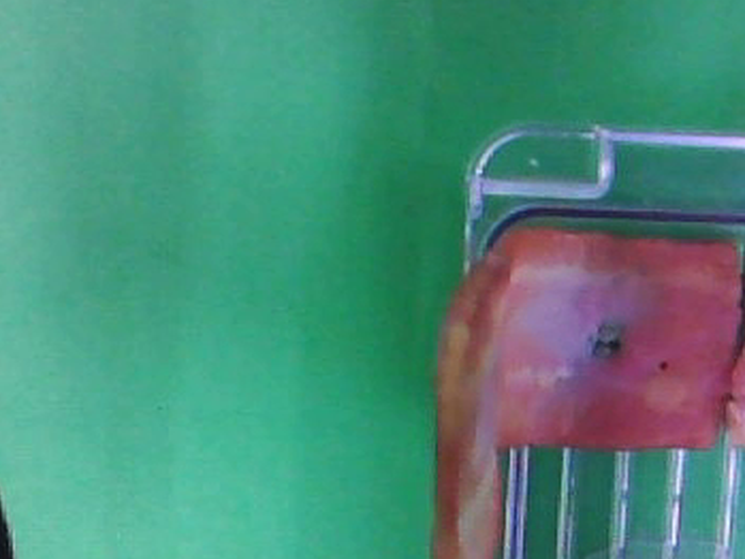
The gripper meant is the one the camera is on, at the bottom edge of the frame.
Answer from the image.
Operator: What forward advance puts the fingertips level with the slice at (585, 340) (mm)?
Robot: 88 mm
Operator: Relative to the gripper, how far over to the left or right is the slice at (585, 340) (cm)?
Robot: 3.1 cm to the right
